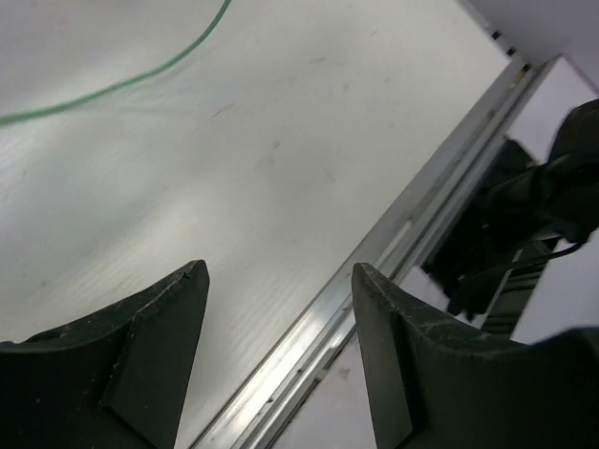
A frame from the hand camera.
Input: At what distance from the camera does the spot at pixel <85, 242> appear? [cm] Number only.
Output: 24.0
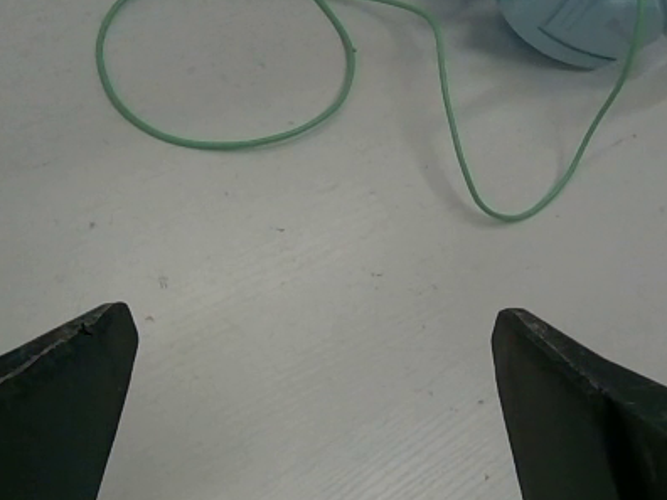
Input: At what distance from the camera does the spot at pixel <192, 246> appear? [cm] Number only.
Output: 33.7
